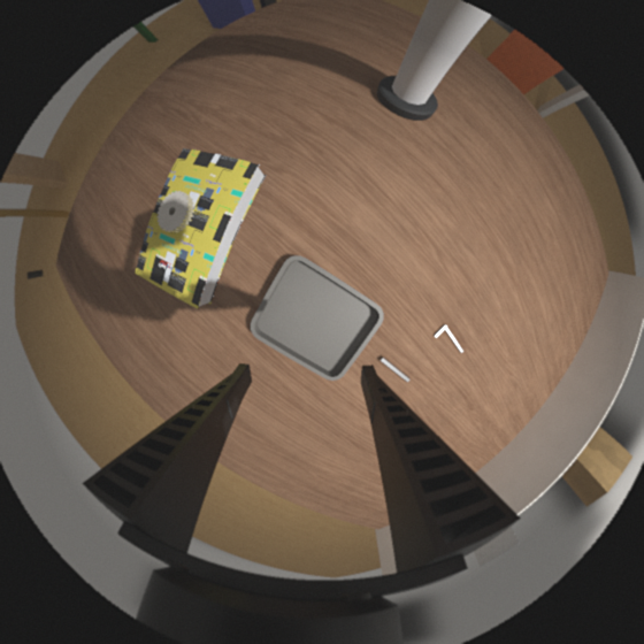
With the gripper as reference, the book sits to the left.
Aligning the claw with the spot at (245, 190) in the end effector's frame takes 3.0 inches to the left and 5.8 inches up.
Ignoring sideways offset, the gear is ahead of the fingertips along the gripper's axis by 4.2 inches.
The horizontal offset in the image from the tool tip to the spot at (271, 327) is 2.1 inches to the left.
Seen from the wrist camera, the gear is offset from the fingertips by 6.0 inches to the left.
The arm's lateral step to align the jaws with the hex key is 7.3 inches to the right.
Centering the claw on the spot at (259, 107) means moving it 3.1 inches to the left and 11.8 inches up.
